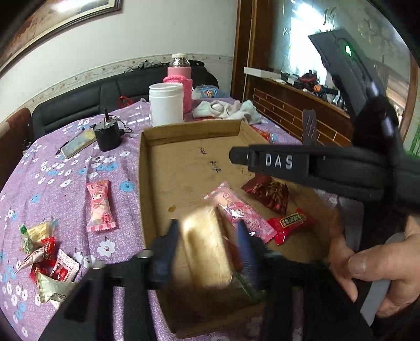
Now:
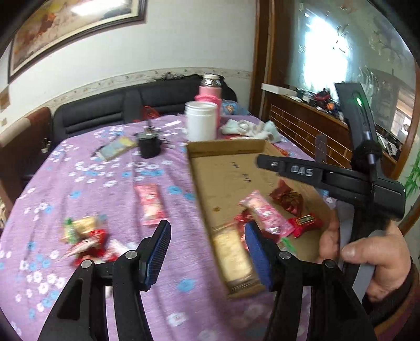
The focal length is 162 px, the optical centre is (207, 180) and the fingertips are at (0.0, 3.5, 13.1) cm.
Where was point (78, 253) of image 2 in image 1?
[31, 264]
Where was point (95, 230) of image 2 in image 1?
[46, 239]
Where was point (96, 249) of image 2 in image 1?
[47, 260]
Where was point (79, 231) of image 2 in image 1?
[34, 240]
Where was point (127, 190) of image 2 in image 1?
[80, 189]
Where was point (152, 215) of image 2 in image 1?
[97, 219]
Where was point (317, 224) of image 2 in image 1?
[308, 225]
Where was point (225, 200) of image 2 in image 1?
[184, 196]
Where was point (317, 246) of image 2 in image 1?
[308, 254]
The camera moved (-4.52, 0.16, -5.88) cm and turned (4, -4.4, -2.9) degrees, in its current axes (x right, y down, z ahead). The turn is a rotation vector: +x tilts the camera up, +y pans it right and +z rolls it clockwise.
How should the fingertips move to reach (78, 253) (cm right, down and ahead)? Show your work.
Match in image 1: (31, 264)
Lens distortion: too large to triangulate
Depth ≈ 15.1 cm
Right of the camera ≈ -17.7 cm
Down from the camera ≈ 9.9 cm
Offset = (right, down, depth) - fingertips = (-17.7, 9.9, 15.1) - (0.0, 3.5, 13.1) = (-17.7, 6.4, 2.0) cm
Between the fingers? no
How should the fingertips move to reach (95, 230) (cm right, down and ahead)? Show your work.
Match in image 1: (46, 239)
Lens distortion: too large to triangulate
Depth ≈ 19.6 cm
Right of the camera ≈ -17.2 cm
Down from the camera ≈ 7.7 cm
Offset = (right, down, depth) - fingertips = (-17.2, 7.7, 19.6) - (0.0, 3.5, 13.1) = (-17.2, 4.2, 6.5) cm
Between the fingers? no
